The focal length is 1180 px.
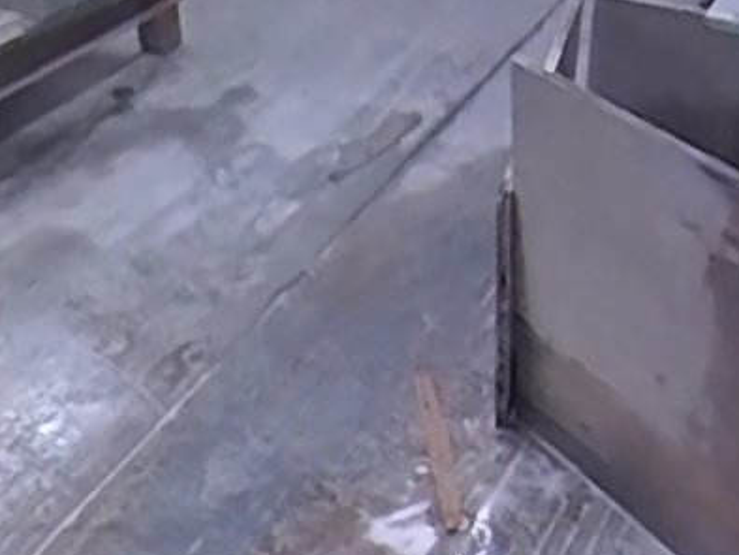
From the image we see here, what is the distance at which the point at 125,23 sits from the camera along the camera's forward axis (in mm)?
2298

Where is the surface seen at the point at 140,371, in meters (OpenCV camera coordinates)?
(-0.347, 0.143, 1.796)

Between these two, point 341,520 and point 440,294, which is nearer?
point 341,520

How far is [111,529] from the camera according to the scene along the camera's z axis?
157.1cm

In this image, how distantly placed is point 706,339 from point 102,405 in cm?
90.5

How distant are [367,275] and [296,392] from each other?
0.270 metres

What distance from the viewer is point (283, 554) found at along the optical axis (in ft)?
5.042

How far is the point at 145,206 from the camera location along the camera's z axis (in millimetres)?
1996

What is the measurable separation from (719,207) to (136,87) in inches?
57.45

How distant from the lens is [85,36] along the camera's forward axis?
7.342 feet

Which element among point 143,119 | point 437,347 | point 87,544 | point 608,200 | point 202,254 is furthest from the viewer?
point 143,119

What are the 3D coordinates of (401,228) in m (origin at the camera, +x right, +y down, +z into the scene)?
(0.055, -0.083, 2.012)

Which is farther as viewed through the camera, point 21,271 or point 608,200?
point 21,271

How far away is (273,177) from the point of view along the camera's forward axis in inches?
83.88

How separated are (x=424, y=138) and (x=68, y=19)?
0.671 m

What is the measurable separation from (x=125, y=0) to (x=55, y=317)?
699 mm

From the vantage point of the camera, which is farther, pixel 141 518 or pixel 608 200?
pixel 141 518

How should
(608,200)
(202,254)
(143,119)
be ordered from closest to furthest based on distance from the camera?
1. (608,200)
2. (202,254)
3. (143,119)

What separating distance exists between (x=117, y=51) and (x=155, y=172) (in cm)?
36.0

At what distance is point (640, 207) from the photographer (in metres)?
1.204

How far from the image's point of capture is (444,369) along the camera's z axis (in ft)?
5.814

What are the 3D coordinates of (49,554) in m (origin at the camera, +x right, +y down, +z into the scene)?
(-0.414, 0.358, 1.528)

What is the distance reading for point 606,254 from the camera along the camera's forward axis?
1301 mm
